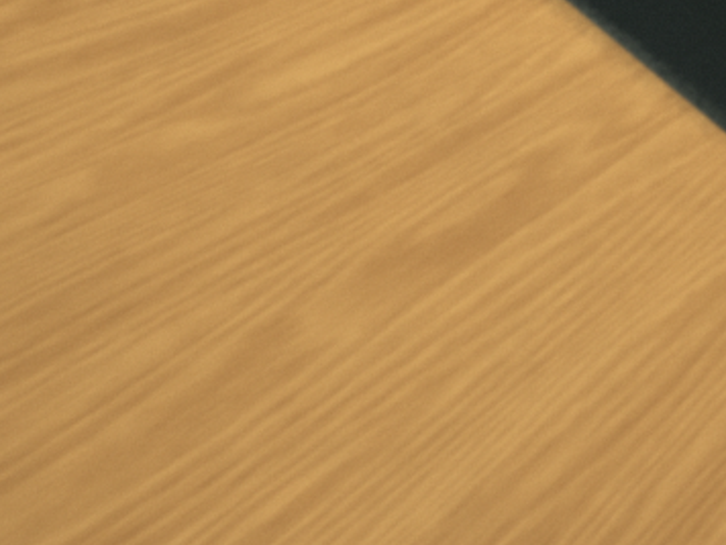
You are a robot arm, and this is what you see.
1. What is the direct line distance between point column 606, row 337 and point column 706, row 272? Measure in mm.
Around 49 mm.
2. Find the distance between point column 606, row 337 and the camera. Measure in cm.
Estimated at 28 cm.
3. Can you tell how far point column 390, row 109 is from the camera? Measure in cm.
The depth is 31 cm.
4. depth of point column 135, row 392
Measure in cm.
Looks like 23 cm.
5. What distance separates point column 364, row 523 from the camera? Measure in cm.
Maybe 23 cm.
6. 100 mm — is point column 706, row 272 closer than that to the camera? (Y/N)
N
